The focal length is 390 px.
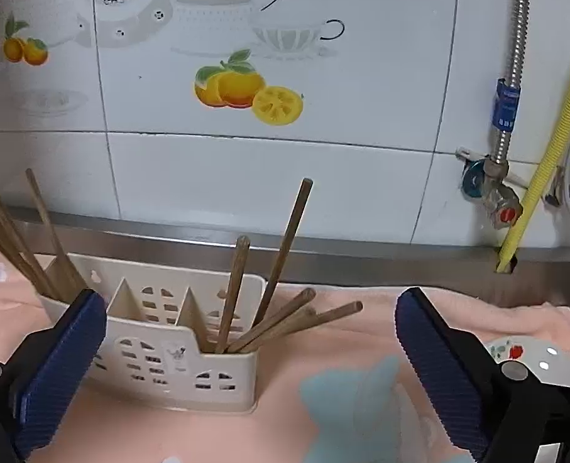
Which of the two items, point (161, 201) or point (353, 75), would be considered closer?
point (353, 75)

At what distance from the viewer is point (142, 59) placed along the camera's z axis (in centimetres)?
31.5

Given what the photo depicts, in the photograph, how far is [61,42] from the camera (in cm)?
30.2

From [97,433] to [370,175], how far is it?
14.81 inches

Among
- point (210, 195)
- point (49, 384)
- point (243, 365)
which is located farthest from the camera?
point (210, 195)

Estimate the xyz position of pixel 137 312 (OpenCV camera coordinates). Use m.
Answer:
(-0.142, 0.082, 0.353)

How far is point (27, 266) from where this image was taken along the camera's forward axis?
0.873 feet

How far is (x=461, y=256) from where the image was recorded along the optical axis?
406 millimetres

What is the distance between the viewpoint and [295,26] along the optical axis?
294mm

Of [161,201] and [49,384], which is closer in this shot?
[49,384]

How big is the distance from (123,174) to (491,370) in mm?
393

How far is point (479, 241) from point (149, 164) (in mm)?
378

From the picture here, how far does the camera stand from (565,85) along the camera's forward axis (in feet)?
0.962

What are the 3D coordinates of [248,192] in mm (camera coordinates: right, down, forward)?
(-37, -40, 393)

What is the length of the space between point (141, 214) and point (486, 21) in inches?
16.18

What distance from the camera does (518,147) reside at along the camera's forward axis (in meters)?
0.342

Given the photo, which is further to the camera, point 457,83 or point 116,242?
point 116,242

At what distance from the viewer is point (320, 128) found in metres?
0.348

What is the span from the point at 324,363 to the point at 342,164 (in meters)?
0.219

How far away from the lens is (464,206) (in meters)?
0.388

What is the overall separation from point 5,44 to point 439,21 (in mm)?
439

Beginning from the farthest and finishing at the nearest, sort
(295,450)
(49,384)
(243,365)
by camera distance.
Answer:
(295,450) > (243,365) > (49,384)

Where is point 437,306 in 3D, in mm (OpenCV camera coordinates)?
(175, 89, 417)
